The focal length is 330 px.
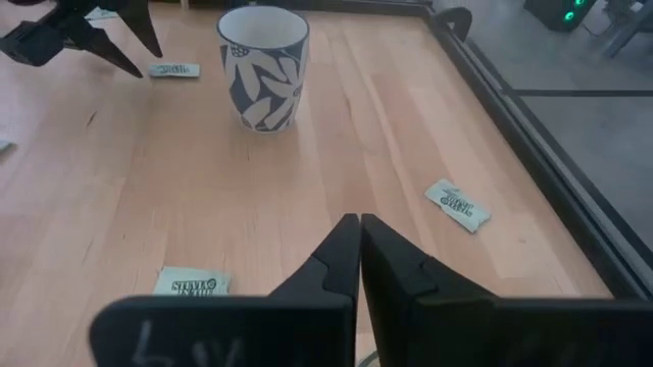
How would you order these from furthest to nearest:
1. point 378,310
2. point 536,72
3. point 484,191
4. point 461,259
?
1. point 536,72
2. point 484,191
3. point 461,259
4. point 378,310

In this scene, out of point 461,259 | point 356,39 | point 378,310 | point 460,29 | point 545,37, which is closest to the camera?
point 378,310

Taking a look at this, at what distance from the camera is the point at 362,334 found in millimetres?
244

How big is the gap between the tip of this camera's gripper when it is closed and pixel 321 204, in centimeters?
20.8

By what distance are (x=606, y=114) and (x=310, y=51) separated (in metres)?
2.59

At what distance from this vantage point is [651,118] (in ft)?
7.34

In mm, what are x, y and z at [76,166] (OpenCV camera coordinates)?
(-237, -16, 309)

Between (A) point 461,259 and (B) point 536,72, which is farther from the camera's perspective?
(B) point 536,72

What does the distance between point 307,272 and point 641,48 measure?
13.898ft

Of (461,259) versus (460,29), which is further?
(460,29)

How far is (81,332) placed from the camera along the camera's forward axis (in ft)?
0.73

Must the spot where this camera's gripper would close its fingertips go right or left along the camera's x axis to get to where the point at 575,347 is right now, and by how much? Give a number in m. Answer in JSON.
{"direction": "right", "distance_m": 0.016}

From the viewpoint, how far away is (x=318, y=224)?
301 millimetres

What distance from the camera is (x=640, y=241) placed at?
1523 mm

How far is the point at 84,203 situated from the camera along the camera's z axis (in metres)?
0.28

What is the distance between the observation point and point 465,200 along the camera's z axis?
1.122ft

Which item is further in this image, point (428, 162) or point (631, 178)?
point (631, 178)

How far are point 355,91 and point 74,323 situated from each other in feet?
1.23

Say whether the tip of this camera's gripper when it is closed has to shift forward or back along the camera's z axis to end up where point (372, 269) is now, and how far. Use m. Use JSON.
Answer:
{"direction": "back", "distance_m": 0.018}

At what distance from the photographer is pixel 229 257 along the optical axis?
27.0 centimetres

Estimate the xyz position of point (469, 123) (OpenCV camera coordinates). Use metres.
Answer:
(0.188, -0.078, 0.428)

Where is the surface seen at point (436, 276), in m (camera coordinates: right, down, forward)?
(0.022, 0.019, 0.067)

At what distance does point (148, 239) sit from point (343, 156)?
0.20 metres

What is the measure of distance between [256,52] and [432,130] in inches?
9.18

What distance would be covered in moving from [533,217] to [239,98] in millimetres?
325

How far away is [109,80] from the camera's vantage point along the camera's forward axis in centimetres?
39.7

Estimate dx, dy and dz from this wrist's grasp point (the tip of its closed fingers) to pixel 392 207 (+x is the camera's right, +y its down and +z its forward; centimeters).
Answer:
(5.5, 0.5, 21.5)
